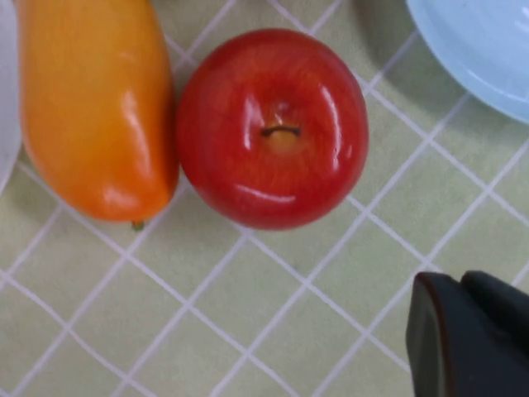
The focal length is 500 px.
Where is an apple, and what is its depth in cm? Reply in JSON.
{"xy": [273, 134], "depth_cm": 18.3}
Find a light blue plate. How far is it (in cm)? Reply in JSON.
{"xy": [478, 37], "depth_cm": 24.5}
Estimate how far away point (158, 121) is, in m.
0.204
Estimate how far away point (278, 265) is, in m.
0.254
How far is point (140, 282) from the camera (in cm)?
25.4
